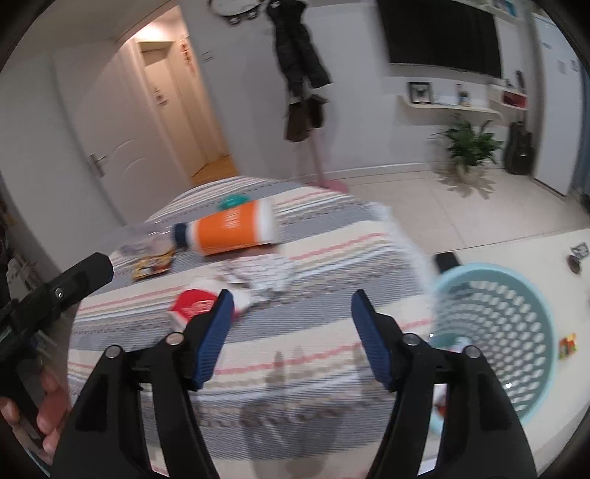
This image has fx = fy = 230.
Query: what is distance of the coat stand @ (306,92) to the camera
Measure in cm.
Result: I'd estimate 112.0 cm.
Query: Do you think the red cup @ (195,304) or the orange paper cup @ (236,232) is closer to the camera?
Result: I'd say the red cup.
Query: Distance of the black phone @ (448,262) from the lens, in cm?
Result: Roughly 54.8 cm from the viewpoint.
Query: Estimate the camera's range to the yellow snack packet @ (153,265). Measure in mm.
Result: Somewhere near 309 mm.
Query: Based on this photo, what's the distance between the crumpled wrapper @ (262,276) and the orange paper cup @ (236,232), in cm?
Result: Best guess: 6.3 cm.
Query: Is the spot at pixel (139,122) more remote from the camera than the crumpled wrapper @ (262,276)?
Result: Yes
